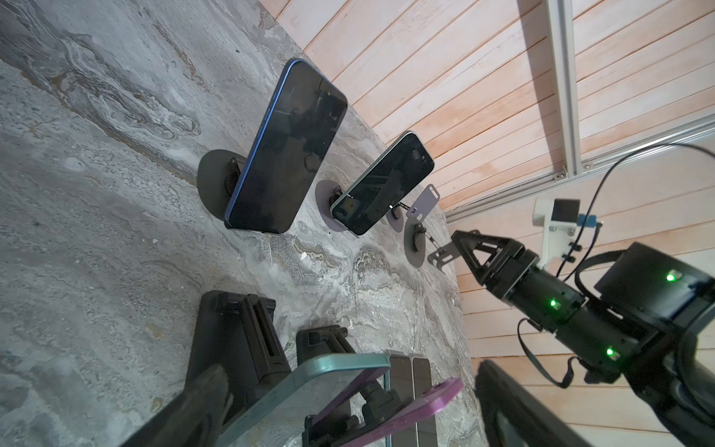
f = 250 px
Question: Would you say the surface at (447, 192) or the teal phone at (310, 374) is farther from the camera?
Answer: The surface at (447, 192)

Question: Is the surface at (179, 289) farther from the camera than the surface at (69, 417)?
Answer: Yes

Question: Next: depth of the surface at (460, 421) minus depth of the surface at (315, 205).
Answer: 160 millimetres

